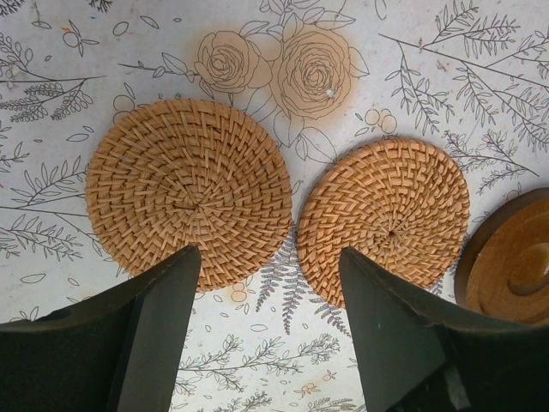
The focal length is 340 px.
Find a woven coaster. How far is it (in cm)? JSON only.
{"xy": [187, 172], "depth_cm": 15.5}
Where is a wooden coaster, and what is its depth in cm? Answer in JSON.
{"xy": [506, 255], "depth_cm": 21.1}
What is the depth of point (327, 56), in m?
0.156
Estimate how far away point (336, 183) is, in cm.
17.4
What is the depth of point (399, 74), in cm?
16.5
